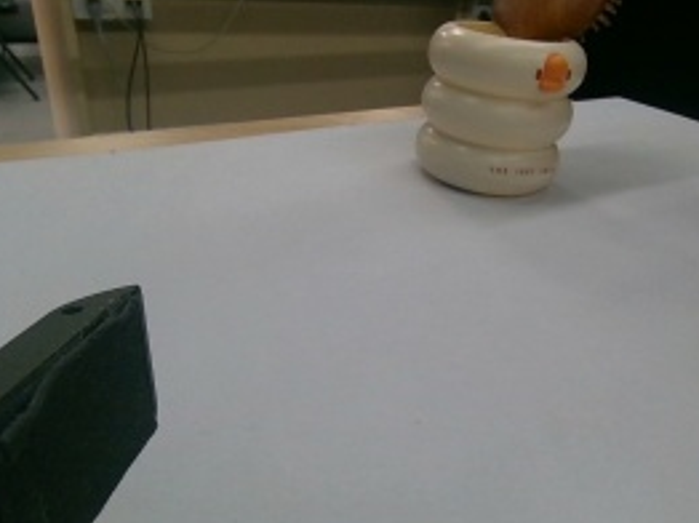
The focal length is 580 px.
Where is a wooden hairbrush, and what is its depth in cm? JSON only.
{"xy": [550, 9], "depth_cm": 35.5}
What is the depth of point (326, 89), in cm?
173.2
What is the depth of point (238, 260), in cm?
29.5
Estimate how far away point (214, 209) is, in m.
0.343
